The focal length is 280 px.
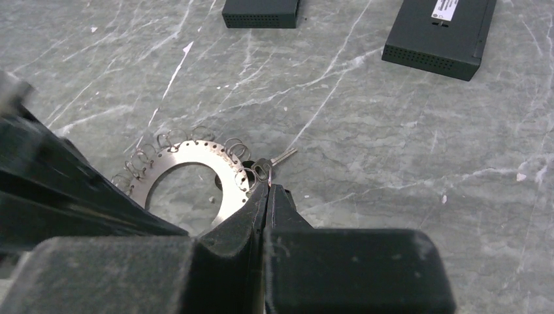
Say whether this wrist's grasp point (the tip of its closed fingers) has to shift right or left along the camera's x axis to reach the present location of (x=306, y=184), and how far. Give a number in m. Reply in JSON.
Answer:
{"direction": "right", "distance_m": 0.030}

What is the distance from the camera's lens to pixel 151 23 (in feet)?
1.407

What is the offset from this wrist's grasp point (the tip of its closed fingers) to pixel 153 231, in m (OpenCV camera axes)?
(-0.074, 0.028, 0.026)

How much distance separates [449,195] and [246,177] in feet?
0.649

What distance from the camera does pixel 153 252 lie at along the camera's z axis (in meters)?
0.033

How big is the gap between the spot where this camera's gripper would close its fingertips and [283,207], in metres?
0.042

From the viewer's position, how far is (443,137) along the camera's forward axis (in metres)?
0.290

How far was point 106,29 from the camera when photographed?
438 mm

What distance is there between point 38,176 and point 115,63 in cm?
34.5

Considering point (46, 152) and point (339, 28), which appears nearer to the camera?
point (46, 152)

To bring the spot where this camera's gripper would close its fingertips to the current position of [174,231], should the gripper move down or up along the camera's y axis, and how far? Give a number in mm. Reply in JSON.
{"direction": "down", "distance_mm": 32}

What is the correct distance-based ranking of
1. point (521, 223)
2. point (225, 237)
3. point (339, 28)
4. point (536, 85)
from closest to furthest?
point (225, 237) → point (521, 223) → point (536, 85) → point (339, 28)

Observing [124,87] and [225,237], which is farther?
[124,87]

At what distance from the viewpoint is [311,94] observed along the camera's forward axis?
1.098ft

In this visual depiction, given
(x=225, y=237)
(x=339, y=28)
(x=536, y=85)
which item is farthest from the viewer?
(x=339, y=28)

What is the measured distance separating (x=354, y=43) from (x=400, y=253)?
0.369 meters

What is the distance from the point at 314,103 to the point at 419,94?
11.7cm

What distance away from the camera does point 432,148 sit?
0.287 m

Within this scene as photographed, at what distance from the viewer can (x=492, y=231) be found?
0.247m

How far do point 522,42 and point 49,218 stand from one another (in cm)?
46.2

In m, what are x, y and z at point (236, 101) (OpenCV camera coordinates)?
(-0.055, -0.065, 0.344)

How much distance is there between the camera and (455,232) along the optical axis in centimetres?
25.1

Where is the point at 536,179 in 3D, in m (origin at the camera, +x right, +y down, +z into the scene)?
(0.237, 0.022, 0.261)

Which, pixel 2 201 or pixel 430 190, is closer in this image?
pixel 2 201

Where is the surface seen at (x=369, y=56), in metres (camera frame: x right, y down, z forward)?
(0.107, -0.121, 0.347)

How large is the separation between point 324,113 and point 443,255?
0.591 ft

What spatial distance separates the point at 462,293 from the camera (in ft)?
0.759
